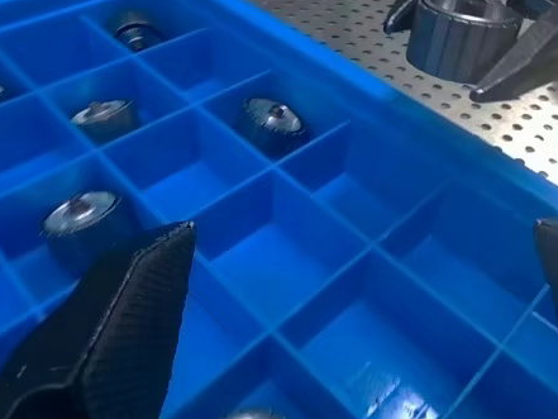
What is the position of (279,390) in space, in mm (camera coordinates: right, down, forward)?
(0, 67, 184)

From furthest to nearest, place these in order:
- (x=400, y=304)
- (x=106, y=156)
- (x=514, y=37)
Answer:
1. (x=106, y=156)
2. (x=400, y=304)
3. (x=514, y=37)

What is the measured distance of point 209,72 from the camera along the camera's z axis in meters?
0.30

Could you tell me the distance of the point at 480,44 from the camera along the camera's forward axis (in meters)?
0.17

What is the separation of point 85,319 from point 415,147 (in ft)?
0.57

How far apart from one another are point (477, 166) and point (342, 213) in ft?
0.23

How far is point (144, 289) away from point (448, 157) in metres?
0.16

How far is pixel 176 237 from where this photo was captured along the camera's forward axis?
93mm

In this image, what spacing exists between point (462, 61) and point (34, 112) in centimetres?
20.1

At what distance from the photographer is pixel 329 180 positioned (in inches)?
9.79

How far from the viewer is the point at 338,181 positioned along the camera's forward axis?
0.25m

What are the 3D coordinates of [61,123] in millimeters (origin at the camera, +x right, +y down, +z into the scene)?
(-104, -41, 241)

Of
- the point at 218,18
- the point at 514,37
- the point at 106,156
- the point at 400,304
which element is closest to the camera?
the point at 514,37

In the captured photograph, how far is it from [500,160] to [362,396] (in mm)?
107

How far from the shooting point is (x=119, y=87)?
27.0 cm

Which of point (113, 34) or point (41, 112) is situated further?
point (113, 34)

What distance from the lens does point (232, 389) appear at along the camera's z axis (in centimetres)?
17.0

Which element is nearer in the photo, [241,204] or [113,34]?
[241,204]

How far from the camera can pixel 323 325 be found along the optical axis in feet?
0.65

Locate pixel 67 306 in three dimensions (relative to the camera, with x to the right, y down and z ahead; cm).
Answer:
(-3.0, 1.4, 7.1)

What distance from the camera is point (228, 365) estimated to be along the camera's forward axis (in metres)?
0.16

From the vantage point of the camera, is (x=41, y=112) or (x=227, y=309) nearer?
(x=227, y=309)

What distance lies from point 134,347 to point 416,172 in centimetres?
16.9
